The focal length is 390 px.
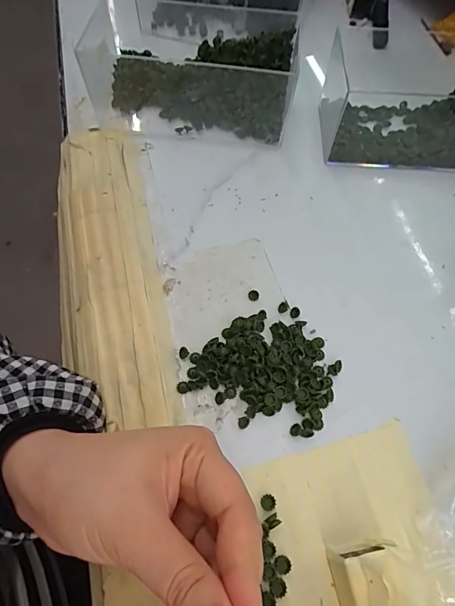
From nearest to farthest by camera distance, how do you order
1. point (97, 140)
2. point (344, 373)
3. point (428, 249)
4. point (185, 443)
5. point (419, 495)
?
1. point (185, 443)
2. point (419, 495)
3. point (344, 373)
4. point (428, 249)
5. point (97, 140)

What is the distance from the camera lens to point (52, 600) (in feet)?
0.96

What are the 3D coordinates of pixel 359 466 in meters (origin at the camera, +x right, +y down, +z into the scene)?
(0.081, 0.101, 0.242)

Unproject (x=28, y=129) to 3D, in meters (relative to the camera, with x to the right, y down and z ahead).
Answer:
(-0.627, -0.544, 1.218)

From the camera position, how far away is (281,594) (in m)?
0.21

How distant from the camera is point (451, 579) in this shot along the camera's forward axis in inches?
8.24

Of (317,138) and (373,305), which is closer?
(373,305)

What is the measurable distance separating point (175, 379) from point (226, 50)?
0.973 ft

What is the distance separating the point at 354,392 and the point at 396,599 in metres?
0.11

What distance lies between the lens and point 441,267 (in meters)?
0.32

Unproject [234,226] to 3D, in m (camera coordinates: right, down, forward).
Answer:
(0.006, -0.063, 0.323)

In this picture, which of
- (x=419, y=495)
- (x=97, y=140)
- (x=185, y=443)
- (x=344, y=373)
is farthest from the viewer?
(x=97, y=140)

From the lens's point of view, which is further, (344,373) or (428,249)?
(428,249)

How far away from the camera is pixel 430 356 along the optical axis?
0.28m

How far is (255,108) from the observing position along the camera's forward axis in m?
0.36

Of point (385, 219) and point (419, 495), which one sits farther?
point (385, 219)

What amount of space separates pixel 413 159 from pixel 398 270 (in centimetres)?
11.5

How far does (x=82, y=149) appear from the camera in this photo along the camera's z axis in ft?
1.16

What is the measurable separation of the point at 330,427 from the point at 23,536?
7.36 inches

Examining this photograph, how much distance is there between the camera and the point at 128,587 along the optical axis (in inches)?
8.22

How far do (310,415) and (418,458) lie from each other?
0.07m

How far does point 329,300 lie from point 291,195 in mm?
103

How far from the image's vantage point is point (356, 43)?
0.44m
